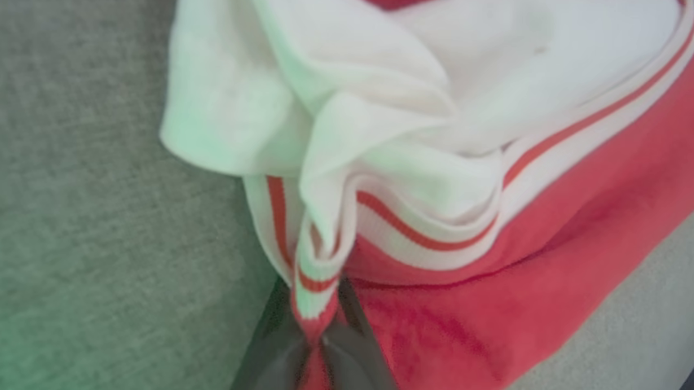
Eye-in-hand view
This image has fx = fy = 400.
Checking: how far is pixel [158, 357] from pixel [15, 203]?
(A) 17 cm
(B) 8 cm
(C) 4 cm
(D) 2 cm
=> C
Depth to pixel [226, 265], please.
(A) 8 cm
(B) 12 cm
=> A
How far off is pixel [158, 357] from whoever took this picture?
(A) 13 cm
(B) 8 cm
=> B
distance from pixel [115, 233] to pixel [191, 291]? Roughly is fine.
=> 2 cm
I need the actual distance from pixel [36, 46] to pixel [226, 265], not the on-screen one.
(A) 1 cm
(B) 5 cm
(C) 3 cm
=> B
